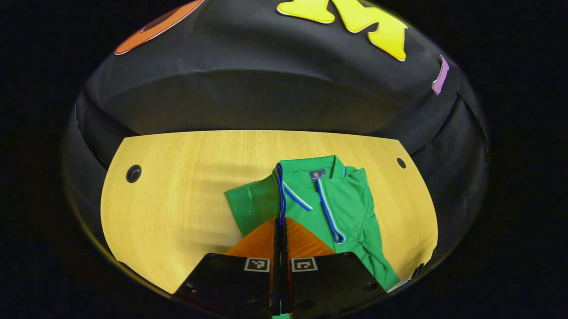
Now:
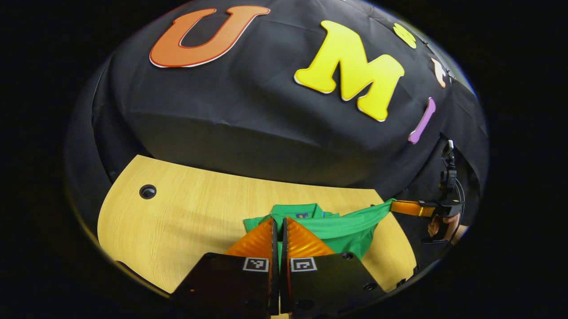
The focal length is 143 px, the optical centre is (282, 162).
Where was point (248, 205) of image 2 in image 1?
[246, 164]
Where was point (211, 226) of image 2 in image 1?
[200, 200]
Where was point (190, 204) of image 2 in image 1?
[176, 175]
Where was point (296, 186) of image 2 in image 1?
[308, 135]
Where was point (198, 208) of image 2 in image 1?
[185, 179]
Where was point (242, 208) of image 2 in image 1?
[238, 169]
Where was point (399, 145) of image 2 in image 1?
[423, 91]
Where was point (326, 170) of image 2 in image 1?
[344, 113]
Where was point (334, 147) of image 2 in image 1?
[349, 82]
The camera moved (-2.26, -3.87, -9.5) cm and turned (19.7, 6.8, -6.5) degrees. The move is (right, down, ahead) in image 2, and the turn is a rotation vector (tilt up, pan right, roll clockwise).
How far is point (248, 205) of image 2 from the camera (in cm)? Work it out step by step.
In image 1: (246, 164)
Lens distortion: too large to triangulate
Depth: about 35.2 cm
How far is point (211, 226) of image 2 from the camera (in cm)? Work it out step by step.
In image 1: (200, 200)
Lens distortion: too large to triangulate
Depth: about 25.8 cm
